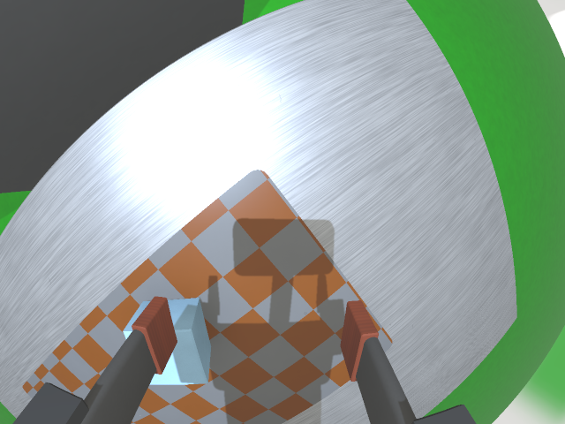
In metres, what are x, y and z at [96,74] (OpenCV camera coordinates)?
(-0.459, -0.339, 0.450)

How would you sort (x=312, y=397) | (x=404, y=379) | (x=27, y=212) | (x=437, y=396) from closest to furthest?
(x=27, y=212)
(x=312, y=397)
(x=404, y=379)
(x=437, y=396)

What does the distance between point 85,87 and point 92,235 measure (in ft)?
1.777

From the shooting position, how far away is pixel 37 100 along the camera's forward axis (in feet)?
1.131

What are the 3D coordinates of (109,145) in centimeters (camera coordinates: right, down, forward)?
(-15.0, -5.8, 18.1)

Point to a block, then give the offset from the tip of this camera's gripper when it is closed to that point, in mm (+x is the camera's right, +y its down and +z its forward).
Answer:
(188, 346), offset (-56, 46, 53)

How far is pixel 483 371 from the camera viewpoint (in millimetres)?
1415

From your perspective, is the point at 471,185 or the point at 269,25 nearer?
the point at 269,25

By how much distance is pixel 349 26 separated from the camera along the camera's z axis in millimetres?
206

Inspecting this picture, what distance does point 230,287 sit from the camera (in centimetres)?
21.4

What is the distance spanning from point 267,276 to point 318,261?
4.8 centimetres

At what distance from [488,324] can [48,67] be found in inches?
37.72

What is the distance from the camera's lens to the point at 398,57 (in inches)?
8.66

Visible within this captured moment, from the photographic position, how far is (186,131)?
19.3 centimetres

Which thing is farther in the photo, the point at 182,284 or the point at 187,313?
the point at 182,284

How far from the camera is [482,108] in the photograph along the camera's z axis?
1.064 m

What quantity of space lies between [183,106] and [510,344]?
2.890 metres

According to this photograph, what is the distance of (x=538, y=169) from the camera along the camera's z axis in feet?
4.124
